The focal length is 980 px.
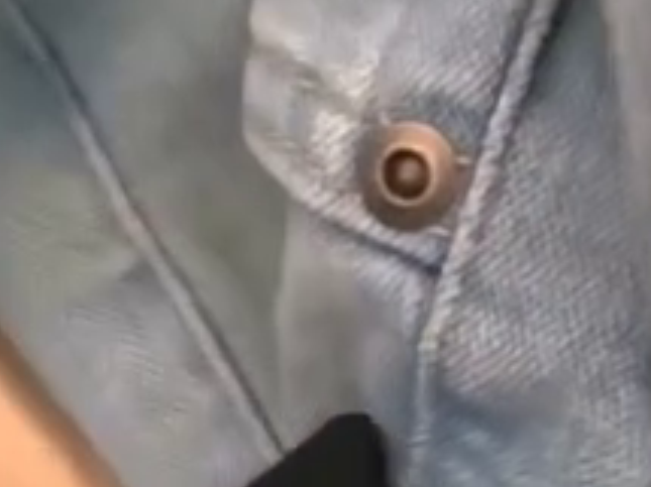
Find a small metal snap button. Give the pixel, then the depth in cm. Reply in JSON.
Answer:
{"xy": [410, 170], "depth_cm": 8.8}

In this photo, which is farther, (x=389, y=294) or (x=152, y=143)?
(x=152, y=143)

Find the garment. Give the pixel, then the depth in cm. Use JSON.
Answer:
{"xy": [482, 316], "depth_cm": 8.4}

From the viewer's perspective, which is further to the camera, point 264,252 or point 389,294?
point 264,252

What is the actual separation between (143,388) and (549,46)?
2.39 inches

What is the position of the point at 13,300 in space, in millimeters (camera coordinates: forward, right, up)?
(118, -36, -7)

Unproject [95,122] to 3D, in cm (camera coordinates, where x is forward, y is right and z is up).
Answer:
(11.8, -2.6, 1.4)

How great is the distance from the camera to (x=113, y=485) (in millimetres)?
125

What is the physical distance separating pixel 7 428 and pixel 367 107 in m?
0.065

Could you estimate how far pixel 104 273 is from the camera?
11.6cm

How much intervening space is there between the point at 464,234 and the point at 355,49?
2.0 cm

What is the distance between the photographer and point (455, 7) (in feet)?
0.289

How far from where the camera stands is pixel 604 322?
0.084 metres

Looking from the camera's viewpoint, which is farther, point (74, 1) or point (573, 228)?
point (74, 1)

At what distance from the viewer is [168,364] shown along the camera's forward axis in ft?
0.376

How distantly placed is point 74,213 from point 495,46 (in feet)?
0.181

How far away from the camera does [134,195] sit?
0.117m

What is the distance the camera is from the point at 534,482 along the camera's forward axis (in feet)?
0.274

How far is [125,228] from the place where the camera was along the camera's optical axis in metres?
0.116
